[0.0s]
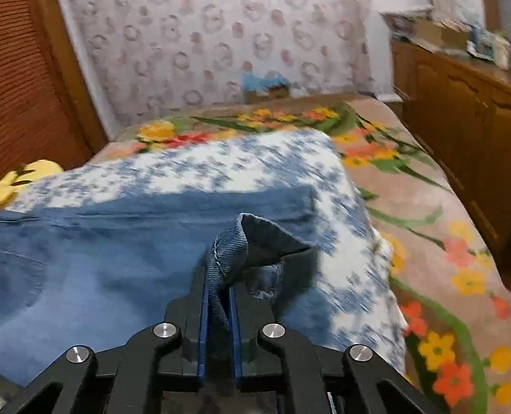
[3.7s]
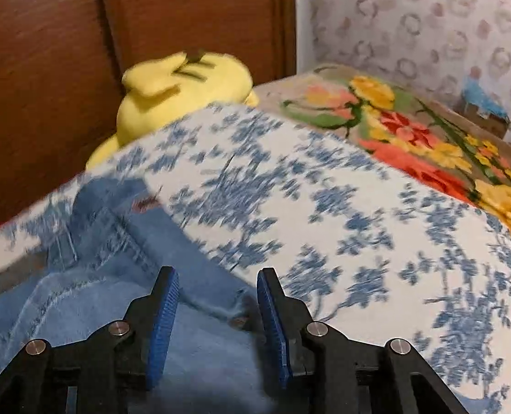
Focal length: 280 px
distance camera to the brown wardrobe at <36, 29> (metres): 0.43
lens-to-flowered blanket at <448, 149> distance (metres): 0.82
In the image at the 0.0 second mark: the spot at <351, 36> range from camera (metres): 1.70
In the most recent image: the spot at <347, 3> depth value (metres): 1.48
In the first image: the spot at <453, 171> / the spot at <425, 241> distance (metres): 1.04
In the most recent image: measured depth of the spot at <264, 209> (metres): 0.24
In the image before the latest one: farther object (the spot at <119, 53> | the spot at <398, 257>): spot at <119, 53>
